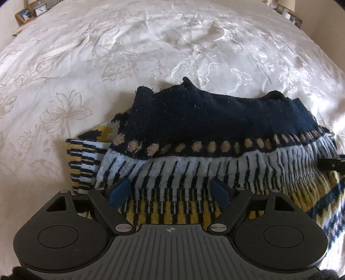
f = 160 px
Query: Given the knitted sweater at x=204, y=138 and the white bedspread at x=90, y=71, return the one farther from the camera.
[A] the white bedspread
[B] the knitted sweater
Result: A
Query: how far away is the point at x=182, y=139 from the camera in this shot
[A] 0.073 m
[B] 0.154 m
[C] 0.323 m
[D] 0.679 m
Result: B
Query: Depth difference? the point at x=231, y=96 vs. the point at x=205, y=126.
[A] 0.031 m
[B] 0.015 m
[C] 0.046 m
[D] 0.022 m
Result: C
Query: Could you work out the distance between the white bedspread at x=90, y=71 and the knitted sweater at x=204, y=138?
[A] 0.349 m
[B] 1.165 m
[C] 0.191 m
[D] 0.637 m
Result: C
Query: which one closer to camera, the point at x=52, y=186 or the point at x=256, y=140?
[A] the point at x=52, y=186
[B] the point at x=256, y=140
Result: A
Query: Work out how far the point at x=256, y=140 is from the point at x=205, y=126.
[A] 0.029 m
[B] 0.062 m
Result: B
